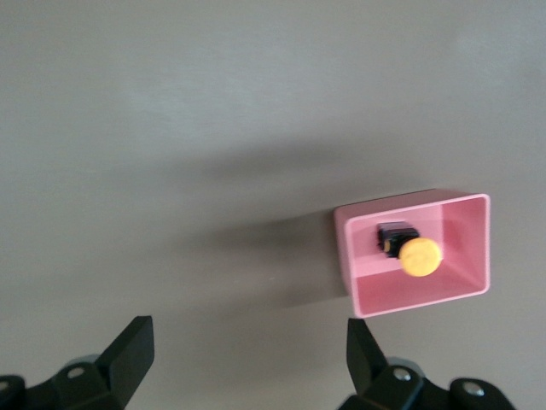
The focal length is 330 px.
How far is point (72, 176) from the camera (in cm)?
34.6
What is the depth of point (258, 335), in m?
0.410
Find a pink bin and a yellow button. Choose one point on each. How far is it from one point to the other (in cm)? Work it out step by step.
Pink bin: pixel (452, 218), depth ≈ 37.6 cm
Yellow button: pixel (420, 255), depth ≈ 31.4 cm
Difference across the image ≈ 7.3 cm
Depth difference = 37.6 − 31.4 = 6.2 cm
Distance = √(difference across the image² + depth difference²) = √(7.3² + 6.2²) = 9.6 cm
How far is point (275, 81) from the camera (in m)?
0.342
